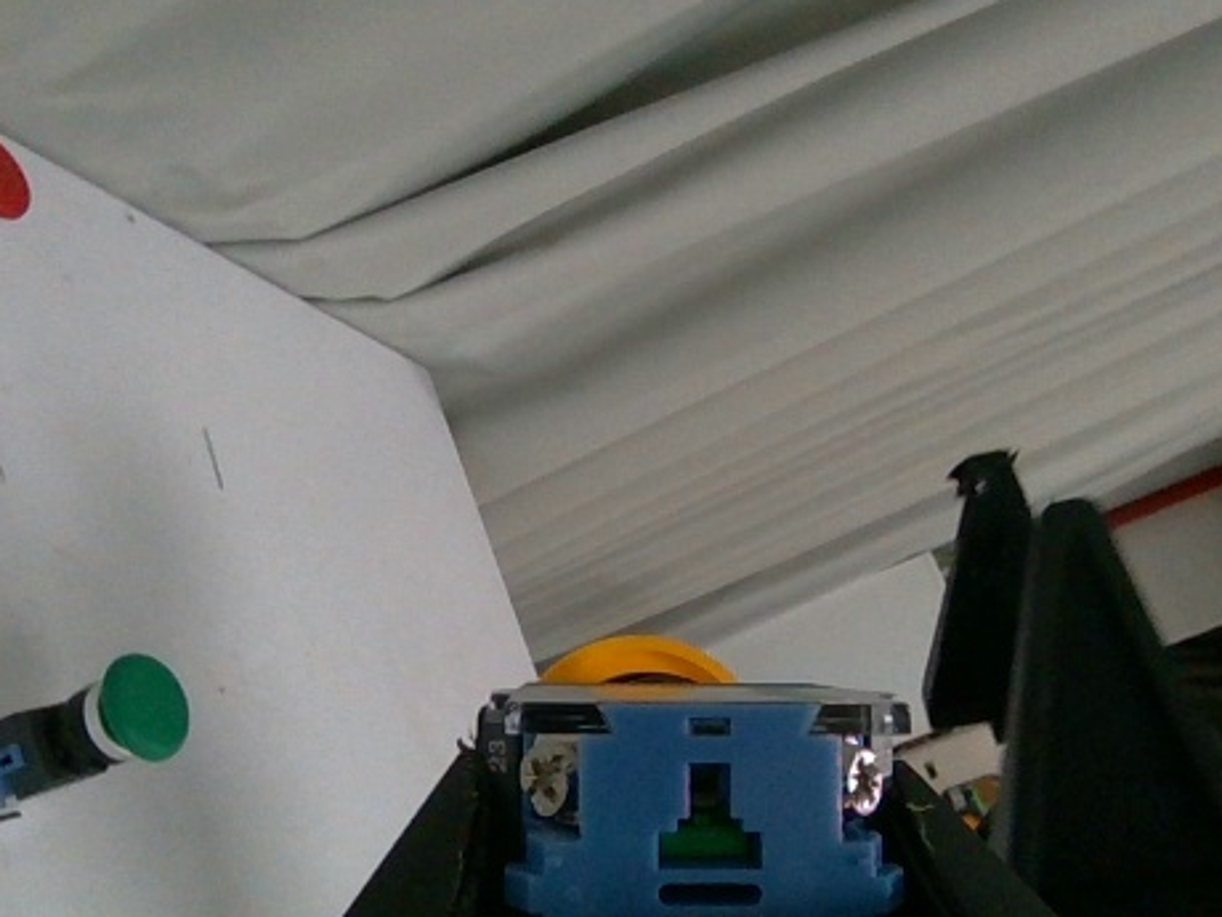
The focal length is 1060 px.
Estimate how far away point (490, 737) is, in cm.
8.9
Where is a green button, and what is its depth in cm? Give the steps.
Position in the image: (144, 711)
Opposite edges: (143, 655), (143, 758)
Apparent size = 758 − 655 = 103 px
Physical size ≈ 3.5 cm
Distance from the camera = focal length × physical size ÷ apparent size = 1060 × 3.5 ÷ 103 = 36.0 cm
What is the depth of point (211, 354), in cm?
63.2
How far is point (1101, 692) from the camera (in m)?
0.167
